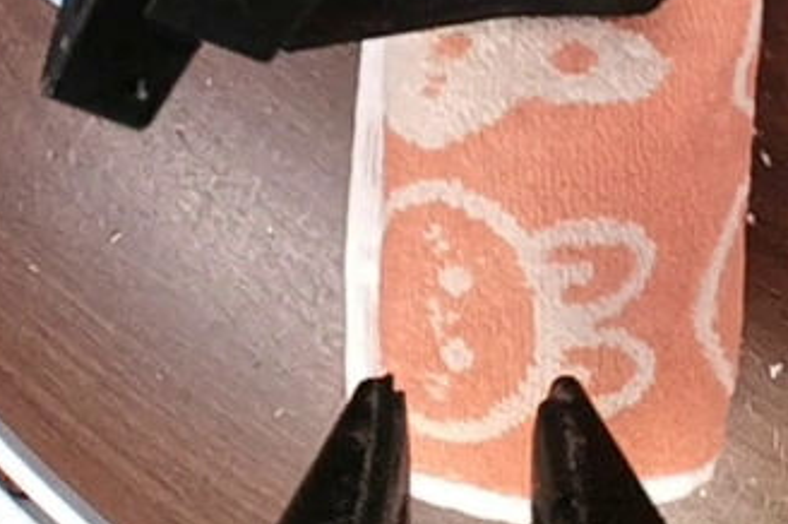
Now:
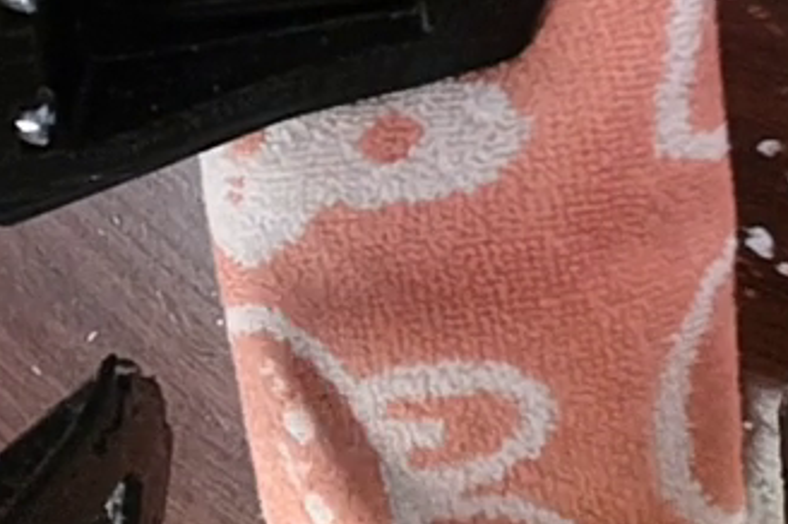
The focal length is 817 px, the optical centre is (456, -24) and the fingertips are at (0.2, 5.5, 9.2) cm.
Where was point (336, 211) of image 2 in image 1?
[534, 103]
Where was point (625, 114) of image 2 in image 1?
[725, 70]
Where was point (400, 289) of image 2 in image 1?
[576, 163]
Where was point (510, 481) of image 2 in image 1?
[624, 317]
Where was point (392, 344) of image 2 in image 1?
[565, 203]
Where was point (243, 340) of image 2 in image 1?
[409, 212]
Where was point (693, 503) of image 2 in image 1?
[715, 351]
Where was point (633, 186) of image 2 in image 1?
[719, 119]
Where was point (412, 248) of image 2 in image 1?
[589, 135]
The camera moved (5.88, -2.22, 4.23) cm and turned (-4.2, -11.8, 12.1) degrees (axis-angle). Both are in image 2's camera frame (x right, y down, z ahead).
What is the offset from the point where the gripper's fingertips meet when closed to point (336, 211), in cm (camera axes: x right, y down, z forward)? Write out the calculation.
In image 1: (534, 103)
Lens distortion: small
Corrected for the turn = (534, 103) rotated by (4.2, 11.8, -12.1) degrees = (727, 9)
Disparity in x = 727 - 336 = 391 px
Pixels from centre = 727 - 456 = 271 px
Depth = (focal length * move right - pixels from centre * move ahead) / disparity = (817 * 5.88 - 271 * 4.23) / 391 = (4803.96 - 1146.33) / 391 = 3657.63 / 391 = 9.4 cm
Right of the camera = (x - centre x) * depth / focal length = (336 - 456) * 9.4 / 817 = -1.4 cm
Down from the camera = (y - centre y) * depth / focal length = (211 - (-24)) * 9.4 / 817 = 2.7 cm
Offset = (right, down, depth) - fingertips = (-1.4, 2.7, 9.4) - (0.2, 5.5, 9.2) = (-1.6, -2.8, 0.2) cm
Between the fingers? no
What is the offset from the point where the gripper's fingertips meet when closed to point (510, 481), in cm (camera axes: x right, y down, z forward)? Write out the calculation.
In image 1: (624, 317)
Lens distortion: significant, but it mostly cancels in the depth
Corrected for the turn = (624, 317) rotated by (4.2, 11.8, -12.1) degrees = (869, 209)
Disparity in x = 869 - 510 = 359 px
Pixels from centre = 869 - 456 = 413 px
Depth = (focal length * move right - pixels from centre * move ahead) / disparity = (817 * 5.88 - 413 * 4.23) / 359 = (4803.96 - 1746.99) / 359 = 3056.97 / 359 = 8.5 cm
Right of the camera: about 0.6 cm
Down from the camera: about 6.1 cm
Offset = (right, down, depth) - fingertips = (0.6, 6.1, 8.5) - (0.2, 5.5, 9.2) = (0.4, 0.6, -0.7) cm
Between the fingers? yes
